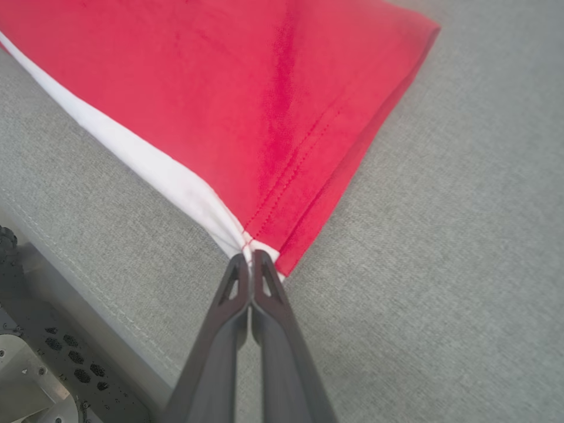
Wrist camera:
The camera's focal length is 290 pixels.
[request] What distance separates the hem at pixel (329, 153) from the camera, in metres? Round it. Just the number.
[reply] 0.14
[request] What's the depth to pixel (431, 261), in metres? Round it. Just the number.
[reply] 0.14
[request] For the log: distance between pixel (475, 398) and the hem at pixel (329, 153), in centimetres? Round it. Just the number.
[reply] 12
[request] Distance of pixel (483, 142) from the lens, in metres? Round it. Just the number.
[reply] 0.15
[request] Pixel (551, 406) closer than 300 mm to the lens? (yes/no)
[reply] yes
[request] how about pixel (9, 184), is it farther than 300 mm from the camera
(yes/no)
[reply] no
